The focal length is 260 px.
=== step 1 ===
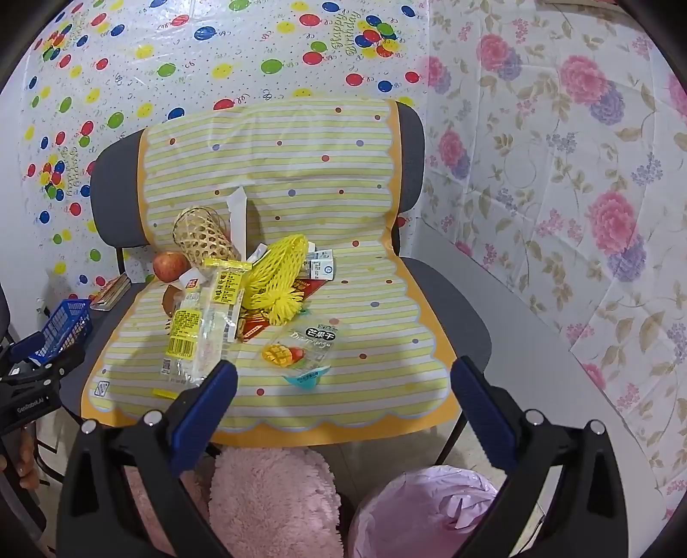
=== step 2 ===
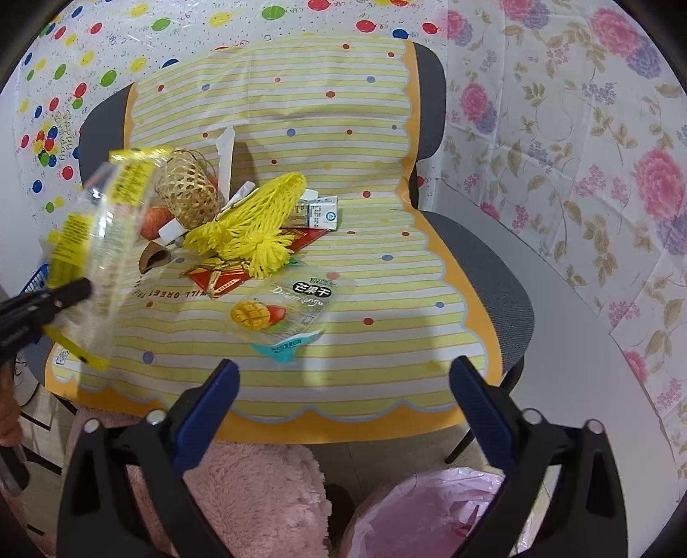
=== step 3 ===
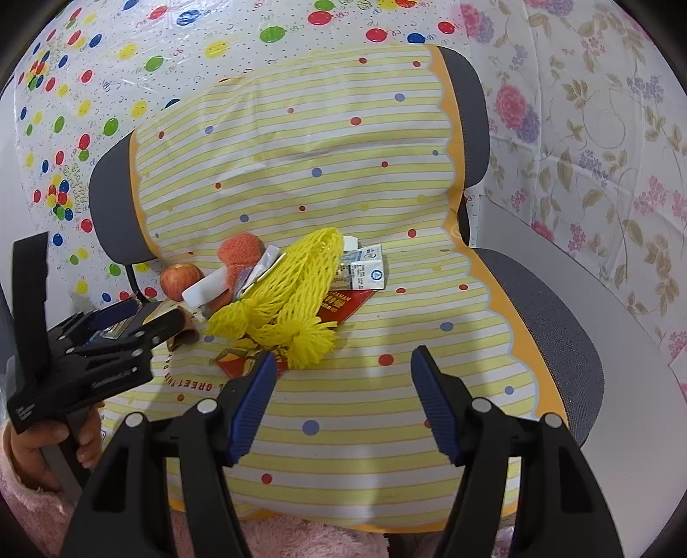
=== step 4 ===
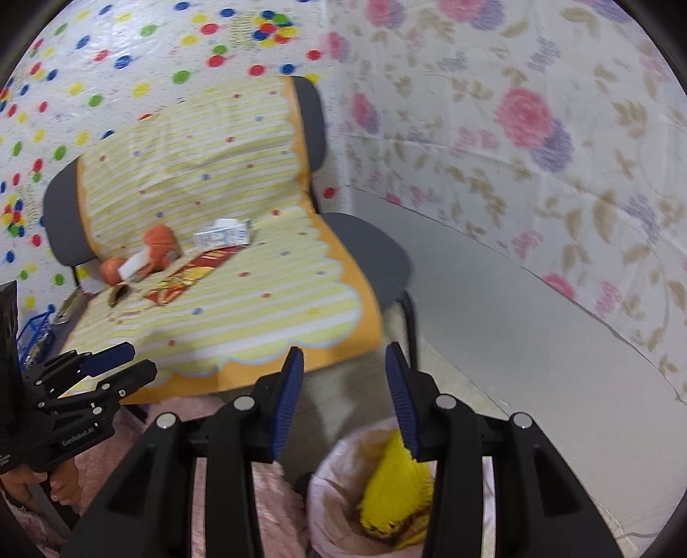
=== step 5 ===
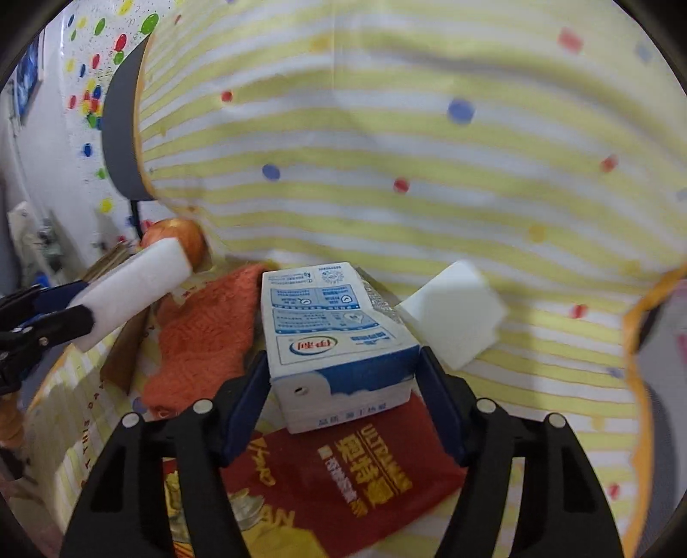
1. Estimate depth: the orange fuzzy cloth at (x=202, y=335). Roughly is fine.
17 centimeters.
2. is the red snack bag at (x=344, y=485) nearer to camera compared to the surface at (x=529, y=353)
Yes.
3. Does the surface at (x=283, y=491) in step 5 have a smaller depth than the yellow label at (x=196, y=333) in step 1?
Yes.
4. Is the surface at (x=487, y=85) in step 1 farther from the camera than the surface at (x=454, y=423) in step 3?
Yes.
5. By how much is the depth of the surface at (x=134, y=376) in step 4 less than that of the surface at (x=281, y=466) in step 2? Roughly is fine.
6 centimeters.
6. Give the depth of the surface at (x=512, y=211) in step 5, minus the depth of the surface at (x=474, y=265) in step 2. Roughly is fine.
-18 centimeters.
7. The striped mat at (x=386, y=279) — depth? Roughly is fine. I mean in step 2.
30 centimeters.
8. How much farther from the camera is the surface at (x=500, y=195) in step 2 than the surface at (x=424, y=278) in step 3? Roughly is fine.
17 centimeters.
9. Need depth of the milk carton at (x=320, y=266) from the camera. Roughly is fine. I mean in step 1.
48 centimeters.
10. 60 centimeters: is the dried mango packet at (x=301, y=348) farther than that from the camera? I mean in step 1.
No.
